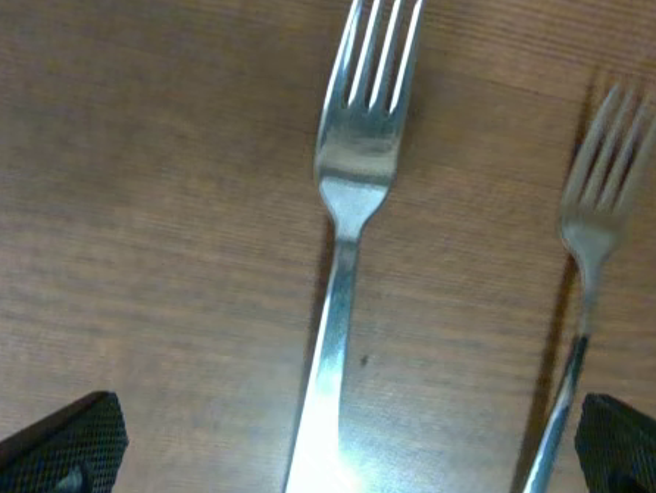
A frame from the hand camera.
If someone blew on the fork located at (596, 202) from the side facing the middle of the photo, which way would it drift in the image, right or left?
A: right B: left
A: right
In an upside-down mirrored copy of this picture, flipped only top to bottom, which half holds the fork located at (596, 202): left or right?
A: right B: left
A: right
